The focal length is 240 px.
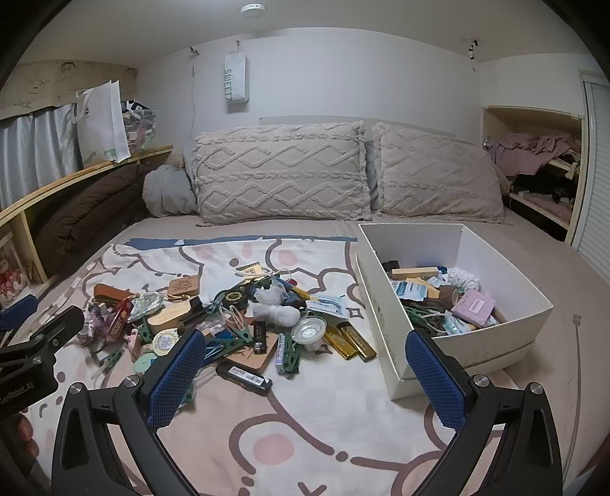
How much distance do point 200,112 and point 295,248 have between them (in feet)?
3.65

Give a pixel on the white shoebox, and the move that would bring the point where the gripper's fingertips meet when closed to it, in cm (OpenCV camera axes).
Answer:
(385, 328), offset (10.5, 5.3, 17.0)

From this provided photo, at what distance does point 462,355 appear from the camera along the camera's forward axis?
0.695ft

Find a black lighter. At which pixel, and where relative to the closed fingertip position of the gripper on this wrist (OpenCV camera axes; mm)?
[243, 377], offset (-85, 114, 146)

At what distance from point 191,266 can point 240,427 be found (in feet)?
1.36

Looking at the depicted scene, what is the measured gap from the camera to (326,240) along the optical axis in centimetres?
55.8

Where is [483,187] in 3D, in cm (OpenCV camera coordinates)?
(79.1, -33.5, 79.7)

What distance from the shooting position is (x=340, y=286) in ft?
1.53

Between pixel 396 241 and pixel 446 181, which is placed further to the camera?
pixel 446 181

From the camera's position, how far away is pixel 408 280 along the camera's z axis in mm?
422

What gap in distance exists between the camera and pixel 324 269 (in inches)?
20.03

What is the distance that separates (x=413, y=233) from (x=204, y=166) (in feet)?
2.43

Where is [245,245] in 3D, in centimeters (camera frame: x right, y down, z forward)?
(-15.2, -4.3, 56.2)

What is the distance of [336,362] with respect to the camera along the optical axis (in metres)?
0.31

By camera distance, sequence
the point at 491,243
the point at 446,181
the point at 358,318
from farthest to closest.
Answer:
1. the point at 446,181
2. the point at 491,243
3. the point at 358,318

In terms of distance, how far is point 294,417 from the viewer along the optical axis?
23.4 centimetres

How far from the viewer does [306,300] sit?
421 mm

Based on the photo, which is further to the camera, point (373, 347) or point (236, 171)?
point (236, 171)

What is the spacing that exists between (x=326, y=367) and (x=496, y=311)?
325mm
